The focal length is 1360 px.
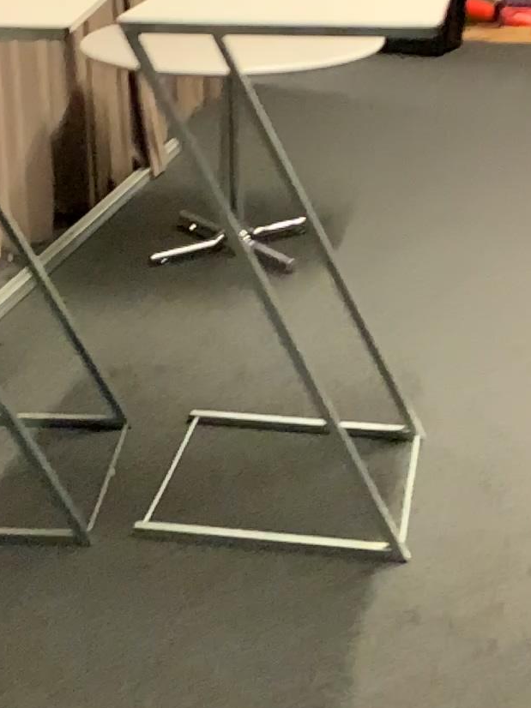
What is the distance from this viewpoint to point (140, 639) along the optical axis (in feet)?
8.49

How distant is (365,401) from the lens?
11.7 ft

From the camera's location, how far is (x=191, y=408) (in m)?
3.50

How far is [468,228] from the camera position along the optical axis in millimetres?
4882

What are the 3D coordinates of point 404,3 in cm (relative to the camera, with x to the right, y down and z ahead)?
(25, -63, 245)

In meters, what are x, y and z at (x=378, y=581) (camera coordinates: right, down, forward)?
(0.23, 0.46, 2.77)

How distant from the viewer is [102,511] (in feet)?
9.92

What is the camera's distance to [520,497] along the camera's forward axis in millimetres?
3090

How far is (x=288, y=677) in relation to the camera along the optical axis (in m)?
2.48

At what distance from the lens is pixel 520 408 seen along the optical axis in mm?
3510

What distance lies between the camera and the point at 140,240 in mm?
4713
